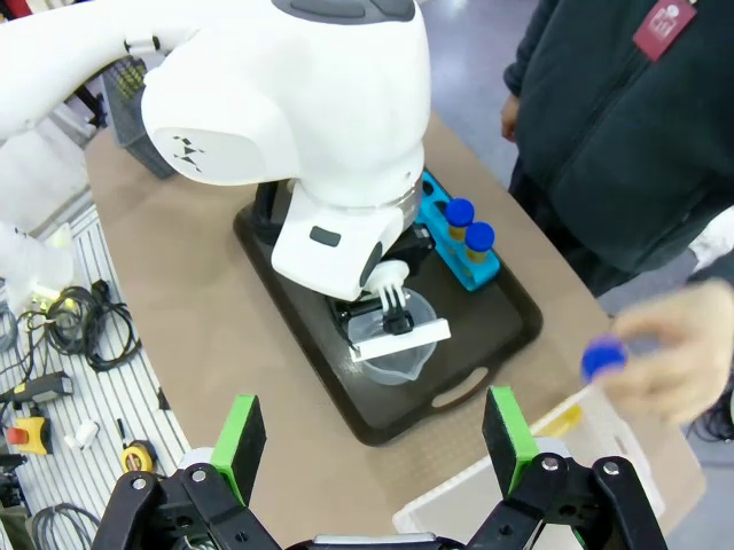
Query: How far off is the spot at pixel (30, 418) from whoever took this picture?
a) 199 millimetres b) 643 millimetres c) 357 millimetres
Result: b) 643 millimetres
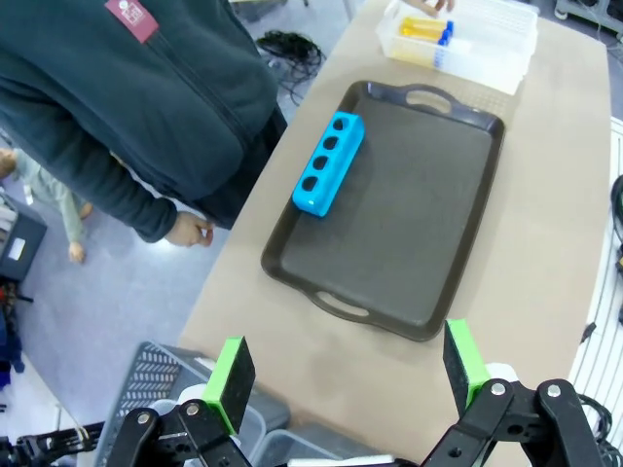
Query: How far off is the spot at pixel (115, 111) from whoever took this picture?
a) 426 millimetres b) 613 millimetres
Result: a) 426 millimetres
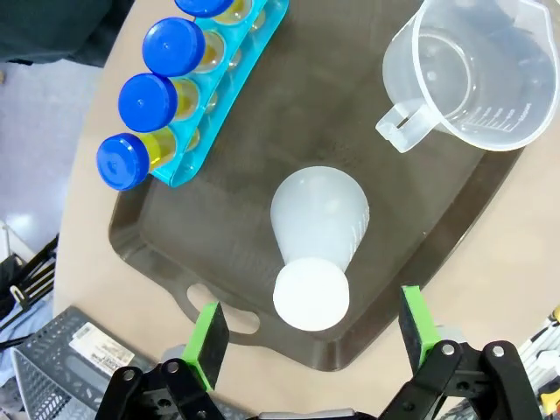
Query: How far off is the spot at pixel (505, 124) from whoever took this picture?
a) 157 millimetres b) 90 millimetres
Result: a) 157 millimetres
